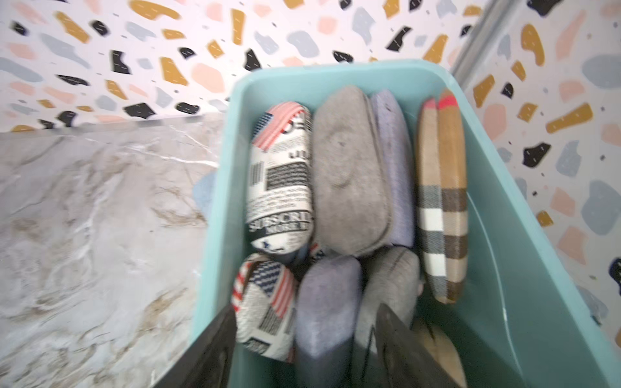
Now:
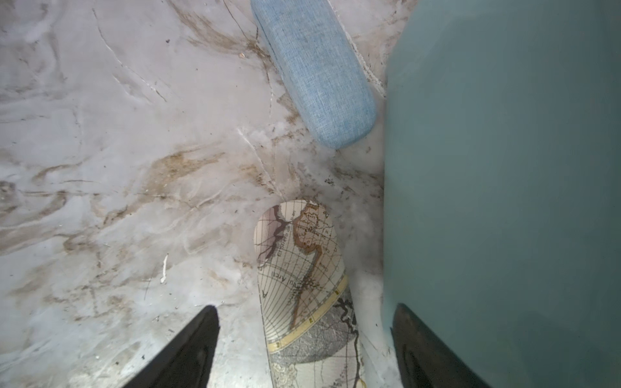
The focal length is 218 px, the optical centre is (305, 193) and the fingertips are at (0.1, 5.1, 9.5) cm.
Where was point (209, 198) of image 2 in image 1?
[178, 320]
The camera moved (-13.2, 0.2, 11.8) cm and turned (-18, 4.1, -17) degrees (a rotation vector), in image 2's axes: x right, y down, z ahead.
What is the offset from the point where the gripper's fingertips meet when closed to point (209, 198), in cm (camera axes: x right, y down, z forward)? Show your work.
In image 1: (178, 320)
Lens distortion: small
With the camera's turn undone = (178, 320) rotated by (18, -4.1, 17) degrees = (149, 204)
Disparity in x = 149 - 209 = -60 px
Pixels from centre = 149 - 305 = -156 px
Depth = (focal length · move right - pixels from centre · move ahead) / disparity = (218 · (-13.2) - (-156) · 11.8) / (-60) = (-2877.6 - (-1840.8)) / (-60) = -1036.8 / (-60) = 17.3 cm
Right of the camera = (x - centre x) · depth / focal length = (209 - 305) · 17.3 / 218 = -7.6 cm
Down from the camera = (y - centre y) · depth / focal length = (198 - 193) · 17.3 / 218 = 0.4 cm
Offset = (right, down, depth) - fingertips = (-7.6, 0.4, 17.3) - (0.1, 5.1, 9.5) = (-7.7, -4.7, 7.8) cm
Between the fingers? no
